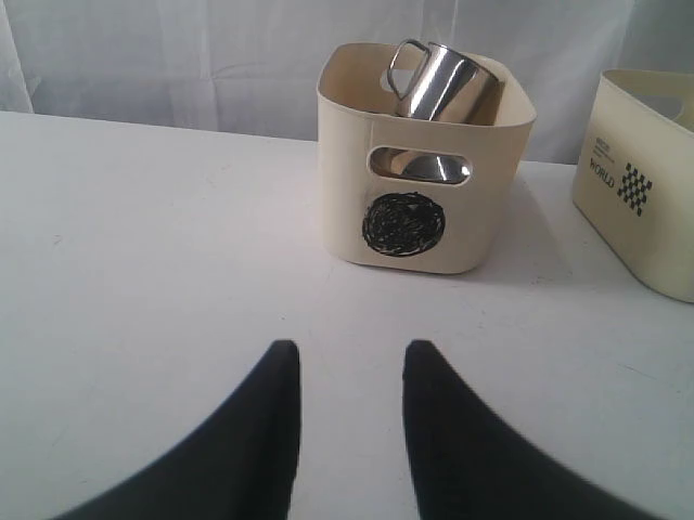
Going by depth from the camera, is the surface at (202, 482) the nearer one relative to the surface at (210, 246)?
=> Yes
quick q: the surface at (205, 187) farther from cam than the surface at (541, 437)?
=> Yes
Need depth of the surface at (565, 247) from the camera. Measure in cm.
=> About 54.1 centimeters
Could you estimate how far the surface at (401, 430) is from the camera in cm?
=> About 32.5 centimeters
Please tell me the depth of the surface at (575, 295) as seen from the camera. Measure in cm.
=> About 47.0 centimeters
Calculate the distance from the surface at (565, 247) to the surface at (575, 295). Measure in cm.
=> About 8.5 centimeters
